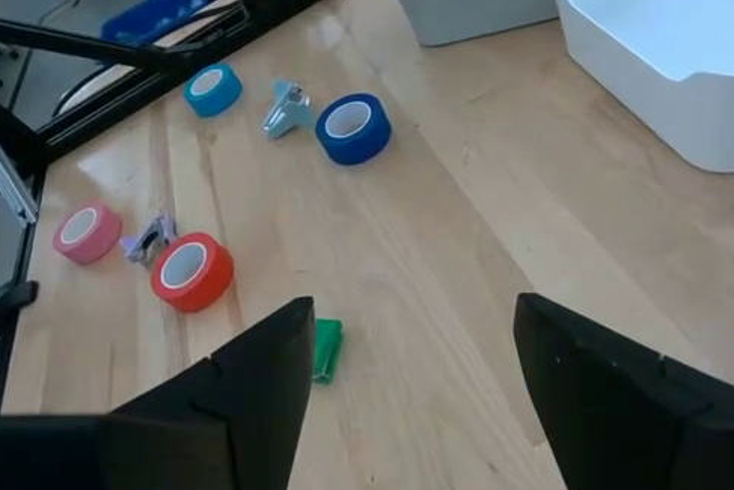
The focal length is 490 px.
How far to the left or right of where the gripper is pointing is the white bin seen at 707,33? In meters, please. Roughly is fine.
Right: 0.23m
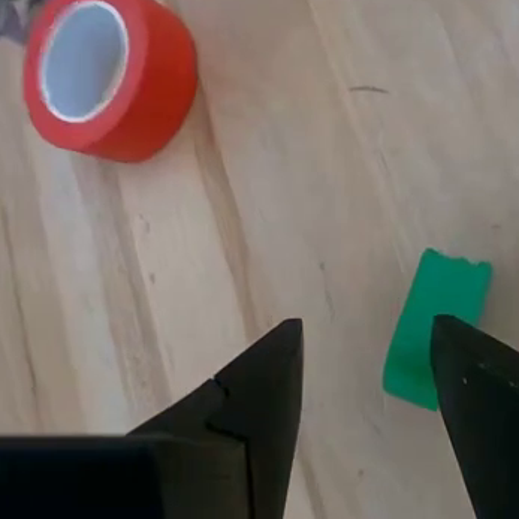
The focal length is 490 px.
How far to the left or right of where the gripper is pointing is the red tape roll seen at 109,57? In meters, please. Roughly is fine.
Left: 0.08m
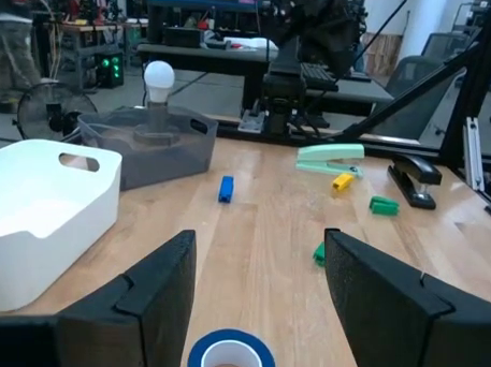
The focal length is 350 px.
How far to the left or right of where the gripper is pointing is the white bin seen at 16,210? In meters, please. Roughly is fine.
Left: 0.27m
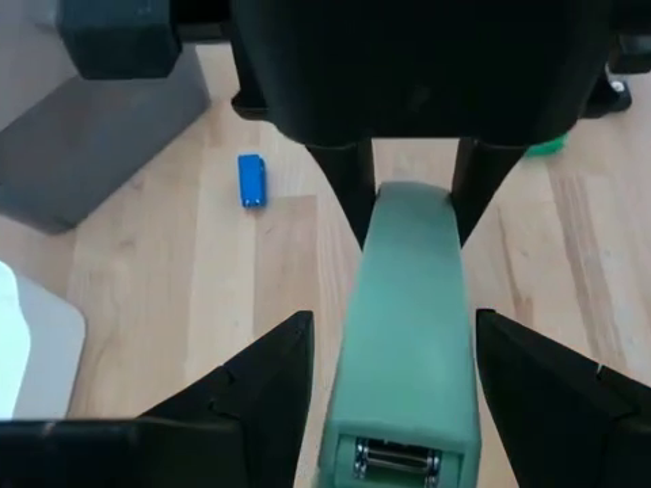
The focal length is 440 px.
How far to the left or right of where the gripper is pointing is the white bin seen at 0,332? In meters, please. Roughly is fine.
Left: 0.26m
